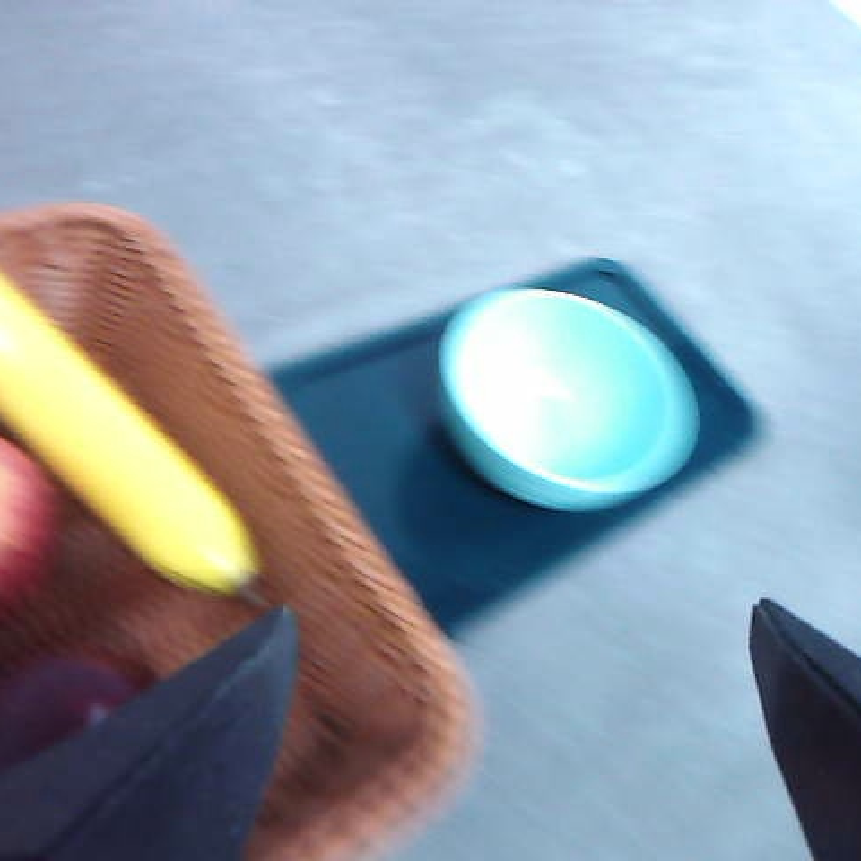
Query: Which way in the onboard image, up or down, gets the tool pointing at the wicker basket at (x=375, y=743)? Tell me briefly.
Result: Nudge it down.
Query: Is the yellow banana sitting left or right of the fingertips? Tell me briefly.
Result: It's left for the yellow banana.
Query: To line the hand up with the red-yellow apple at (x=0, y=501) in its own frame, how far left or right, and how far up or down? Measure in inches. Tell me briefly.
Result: Go 6.7 inches left and 1.7 inches down.
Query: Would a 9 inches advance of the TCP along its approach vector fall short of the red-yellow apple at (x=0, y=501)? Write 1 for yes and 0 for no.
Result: 0
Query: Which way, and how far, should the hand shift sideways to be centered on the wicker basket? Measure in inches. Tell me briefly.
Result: 2.2 inches left, more or less.
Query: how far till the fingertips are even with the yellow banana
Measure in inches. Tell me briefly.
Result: Roughly 7.4 inches ahead of the tips.
